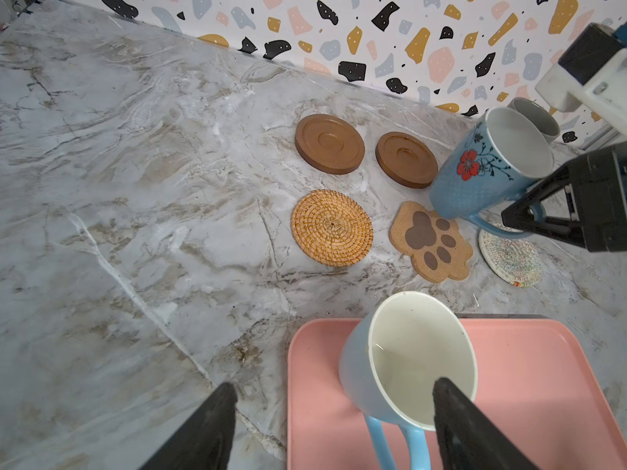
Q1. Which side of the image has the floral light blue mug at (488,170) in it, right or left?
A1. right

Q2. If this photo were printed on thin paper and viewed from the back against a light, which side would the paw coaster at (429,241) be on, left or right?
A2. left

Q3. If the image were rotated by four quarter turns, would the paw coaster at (429,241) sit on the right or left?
A3. right

